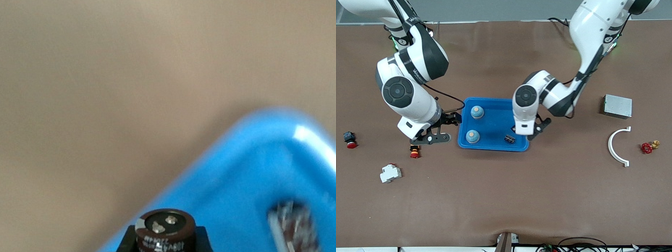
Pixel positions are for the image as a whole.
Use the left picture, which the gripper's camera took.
**How much depth separates the surface at (175, 247) from the surface at (159, 193)? [centimeters]**
9.8 centimetres

**What's the distance from my viewpoint to the surface at (122, 33)? [centimeters]**
21.1 centimetres

**Estimate how far from the lens the surface at (119, 68) is. [centimeters]**
21.4 centimetres

**i need the depth for the surface at (101, 200)
[centimeters]**
22.9 centimetres

**i need the depth for the surface at (161, 52)
[centimeters]**
20.8 centimetres

**Camera distance of the surface at (192, 117)? [centimeters]**
20.9 centimetres

